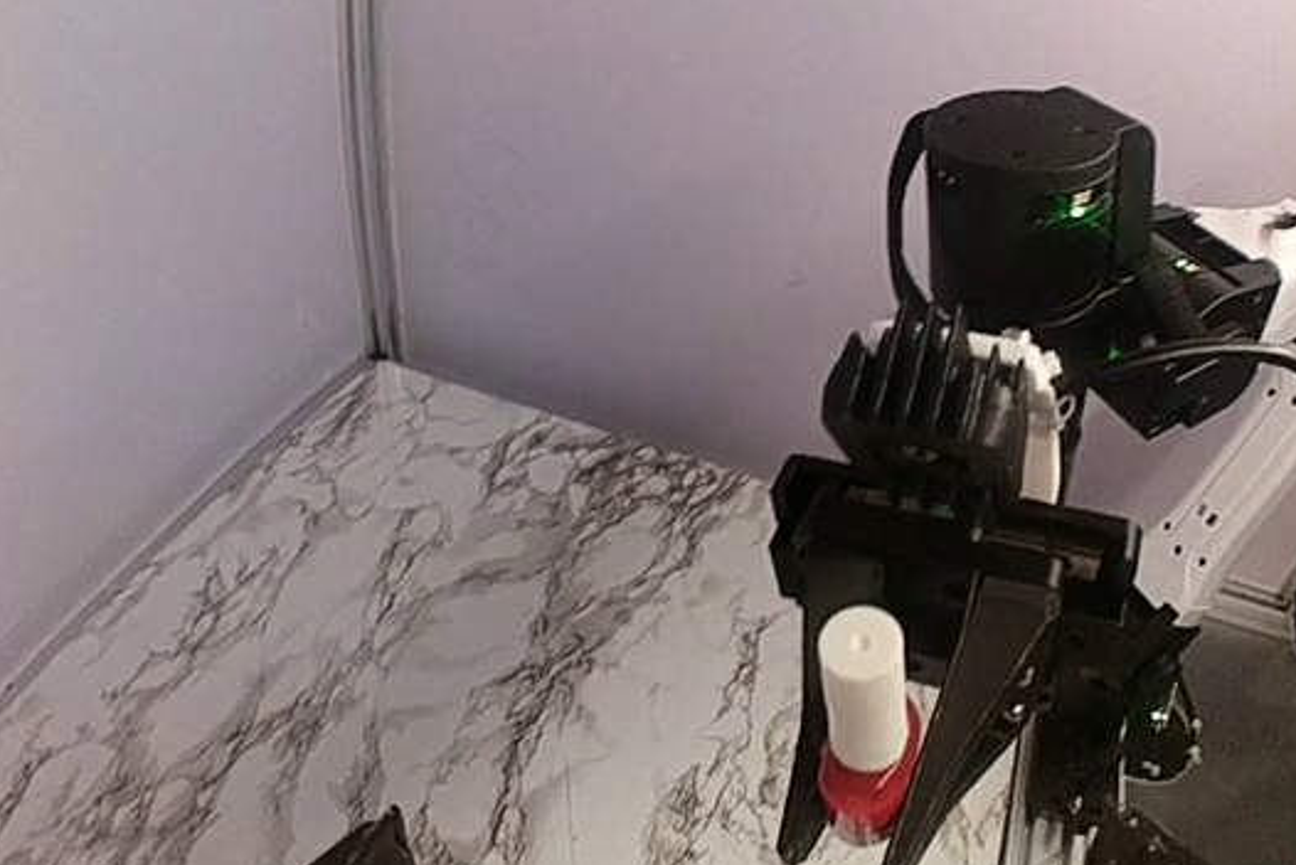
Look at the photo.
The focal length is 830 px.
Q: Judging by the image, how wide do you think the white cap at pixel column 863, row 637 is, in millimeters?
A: Around 15 mm across.
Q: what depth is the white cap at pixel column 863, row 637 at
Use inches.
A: Its depth is about 5.8 in.
